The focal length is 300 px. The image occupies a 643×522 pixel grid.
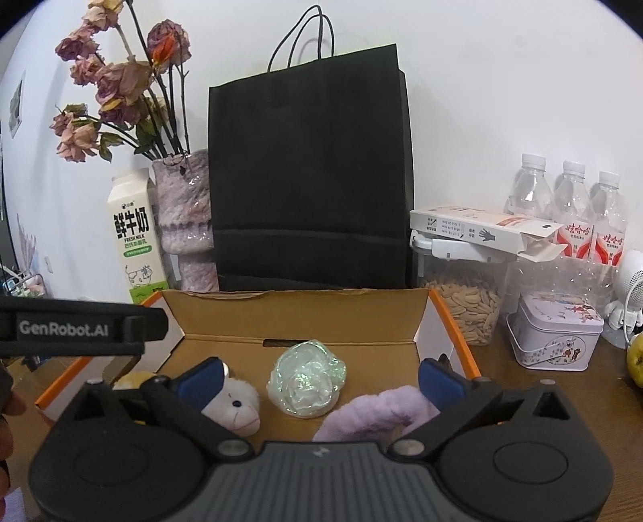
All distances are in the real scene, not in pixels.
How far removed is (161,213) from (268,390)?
32.1 centimetres

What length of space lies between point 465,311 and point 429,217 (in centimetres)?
11.0

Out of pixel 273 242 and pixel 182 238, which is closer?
pixel 273 242

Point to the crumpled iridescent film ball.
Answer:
(308, 377)

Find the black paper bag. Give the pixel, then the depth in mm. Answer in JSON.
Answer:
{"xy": [311, 172], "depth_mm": 303}

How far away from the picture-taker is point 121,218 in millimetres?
376

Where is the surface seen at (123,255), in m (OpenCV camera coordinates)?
(-0.317, -0.055, 0.397)

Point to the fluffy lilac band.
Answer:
(378, 413)

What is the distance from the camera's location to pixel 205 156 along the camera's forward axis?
35.5 cm

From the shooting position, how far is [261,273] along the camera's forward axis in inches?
14.84

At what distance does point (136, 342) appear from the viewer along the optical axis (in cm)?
11.2

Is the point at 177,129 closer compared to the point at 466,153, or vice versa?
the point at 466,153

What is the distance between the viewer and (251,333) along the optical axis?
1.147ft

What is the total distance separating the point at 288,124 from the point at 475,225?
0.22m

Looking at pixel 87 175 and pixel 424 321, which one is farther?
pixel 87 175

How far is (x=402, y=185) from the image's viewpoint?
0.27m

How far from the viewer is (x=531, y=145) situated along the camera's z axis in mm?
283

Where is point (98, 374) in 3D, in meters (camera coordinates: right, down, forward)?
(-0.213, 0.081, 0.216)

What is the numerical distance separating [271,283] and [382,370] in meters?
0.18

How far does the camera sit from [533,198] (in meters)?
0.29
